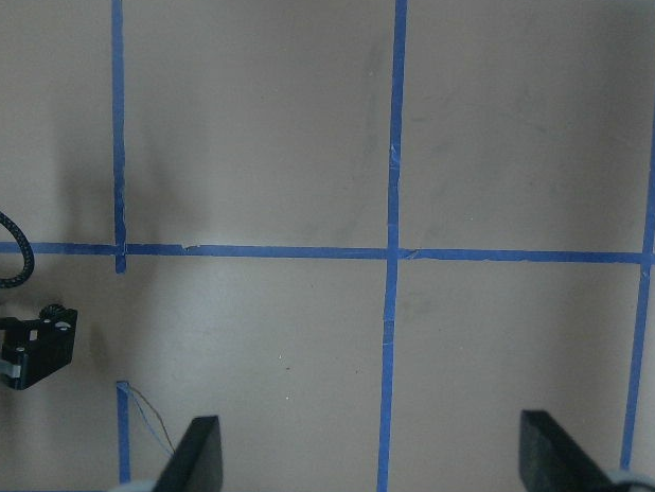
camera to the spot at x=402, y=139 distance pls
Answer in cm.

43.8

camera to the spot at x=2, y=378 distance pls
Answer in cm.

33.6

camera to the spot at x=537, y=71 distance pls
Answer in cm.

43.3

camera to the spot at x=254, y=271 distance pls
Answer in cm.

45.0

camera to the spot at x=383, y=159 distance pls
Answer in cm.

44.0

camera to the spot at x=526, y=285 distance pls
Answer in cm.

45.6

